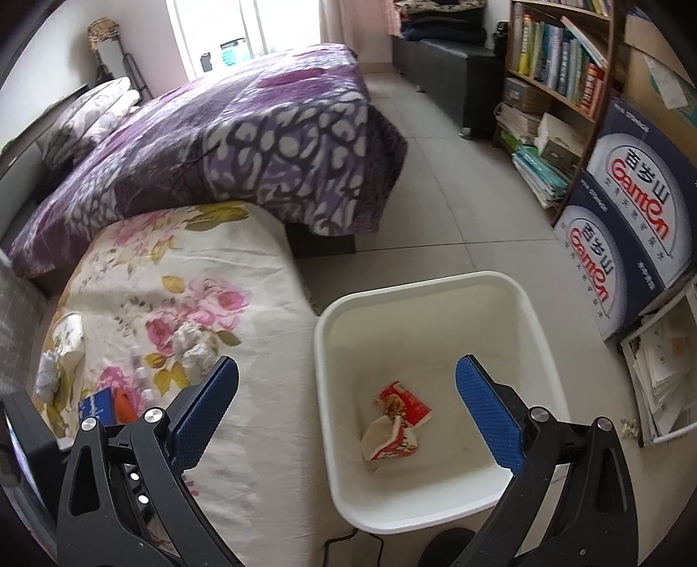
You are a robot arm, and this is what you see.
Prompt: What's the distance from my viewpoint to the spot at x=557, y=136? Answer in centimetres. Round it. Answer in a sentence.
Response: The depth at the spot at x=557, y=136 is 49 centimeters.

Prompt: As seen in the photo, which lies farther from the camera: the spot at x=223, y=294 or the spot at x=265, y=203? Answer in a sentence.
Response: Between the spot at x=223, y=294 and the spot at x=265, y=203, the more distant from the lens is the spot at x=265, y=203.

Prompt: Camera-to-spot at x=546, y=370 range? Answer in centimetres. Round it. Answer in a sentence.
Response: As far as I can tell, the spot at x=546, y=370 is 20 centimeters from the camera.

